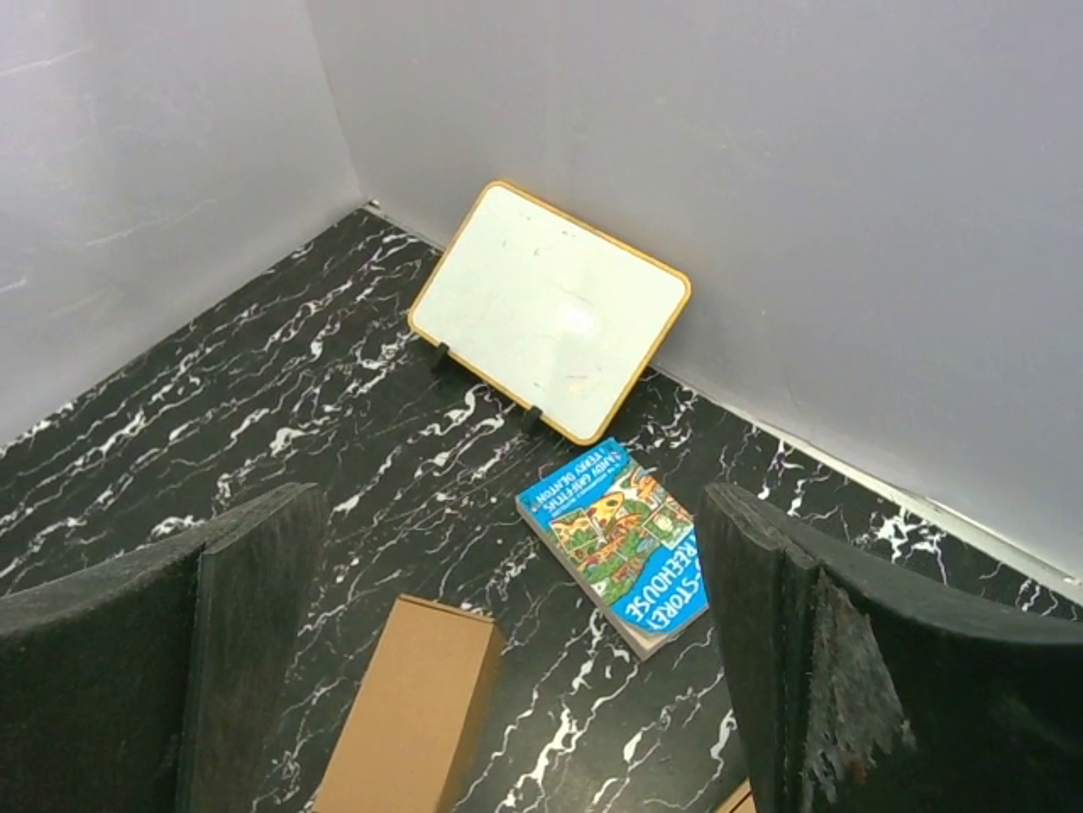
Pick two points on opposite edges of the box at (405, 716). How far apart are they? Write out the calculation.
Actual span ≈ 10.5 cm
Opposite edges: (356, 700), (476, 740)
Span in the image = sqrt((476 - 356)^2 + (740 - 700)^2) = 126 px
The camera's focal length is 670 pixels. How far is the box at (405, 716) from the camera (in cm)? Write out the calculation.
Distance = focal length * actual span / span in the image = 670 * 10.5 / 126 = 55.8 cm
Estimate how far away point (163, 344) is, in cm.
86.3
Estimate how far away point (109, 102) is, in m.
0.71
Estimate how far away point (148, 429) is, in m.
0.78
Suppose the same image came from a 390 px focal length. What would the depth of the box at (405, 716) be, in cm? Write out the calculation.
Distance = focal length * actual span / span in the image = 390 * 10.5 / 126 = 32.5 cm
